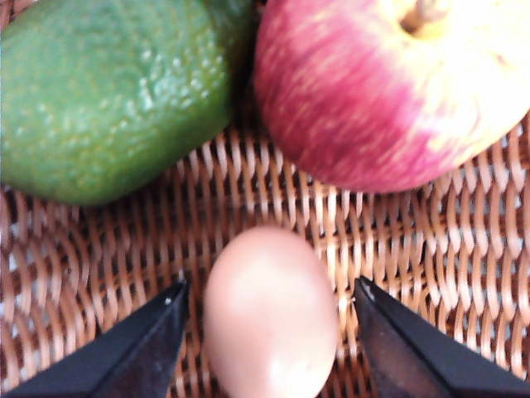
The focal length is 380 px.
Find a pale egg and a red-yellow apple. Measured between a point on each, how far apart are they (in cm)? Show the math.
Pale egg: at (269, 315), depth ≈ 10.7 cm
Red-yellow apple: at (389, 83), depth ≈ 7.2 cm
Offset across the image ≈ 6.0 cm
Depth offset = 10.7 − 7.2 = 3.5 cm
Total distance = √(offset across the image² + depth offset²) = √(6.0² + 3.5²) = 6.9 cm
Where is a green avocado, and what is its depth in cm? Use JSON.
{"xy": [108, 92], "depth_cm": 8.5}
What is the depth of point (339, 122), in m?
0.078
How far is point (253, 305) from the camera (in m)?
0.108
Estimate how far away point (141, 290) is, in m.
0.139
